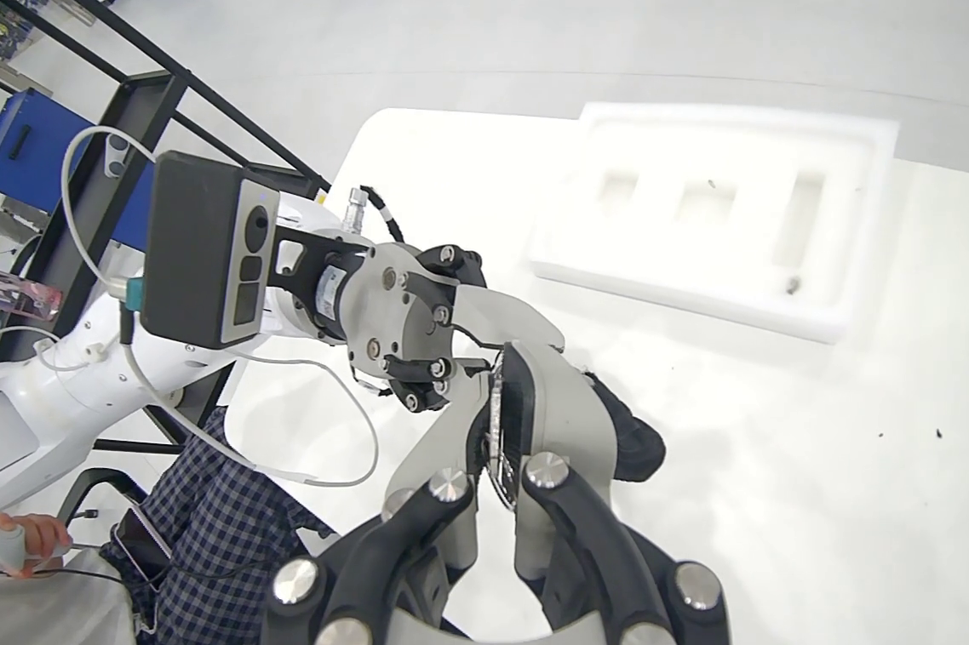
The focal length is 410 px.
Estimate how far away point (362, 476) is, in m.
0.52
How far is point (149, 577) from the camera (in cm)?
65.7
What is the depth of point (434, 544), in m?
0.08
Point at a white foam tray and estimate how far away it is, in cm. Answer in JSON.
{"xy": [864, 219], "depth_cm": 33.1}
